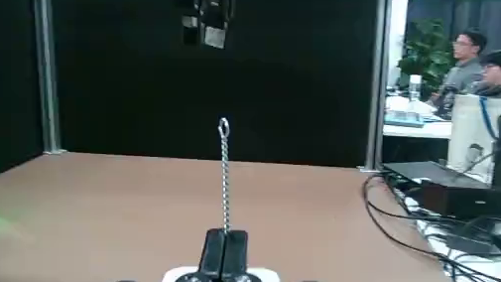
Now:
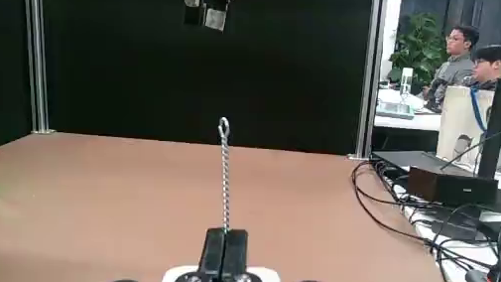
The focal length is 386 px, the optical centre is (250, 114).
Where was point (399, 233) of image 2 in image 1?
[411, 249]
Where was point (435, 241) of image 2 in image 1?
[448, 256]
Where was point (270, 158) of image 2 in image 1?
[279, 172]
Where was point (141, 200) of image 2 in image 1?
[152, 220]
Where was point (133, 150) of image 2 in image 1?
[143, 168]
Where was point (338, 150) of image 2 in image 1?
[348, 163]
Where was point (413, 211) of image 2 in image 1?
[425, 224]
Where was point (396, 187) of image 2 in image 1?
[407, 199]
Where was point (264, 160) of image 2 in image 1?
[273, 175]
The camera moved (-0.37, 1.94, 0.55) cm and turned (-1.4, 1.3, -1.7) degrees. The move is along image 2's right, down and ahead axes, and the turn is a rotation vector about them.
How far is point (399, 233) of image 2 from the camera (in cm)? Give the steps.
In image 1: (411, 249)
Lens distortion: small
With the camera's turn undone = (411, 249) rotated by (1.4, -1.3, 1.7) degrees = (396, 242)
Disparity in y = 242 - 233 = 9 px, too small to triangulate
Estimated depth ~ 80.8 cm
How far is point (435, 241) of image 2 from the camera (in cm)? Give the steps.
In image 1: (448, 256)
Lens distortion: small
With the camera's turn undone = (448, 256) rotated by (1.4, -1.3, 1.7) degrees = (431, 249)
Disparity in y = 249 - 241 = 8 px, too small to triangulate
Estimated depth ~ 77.0 cm
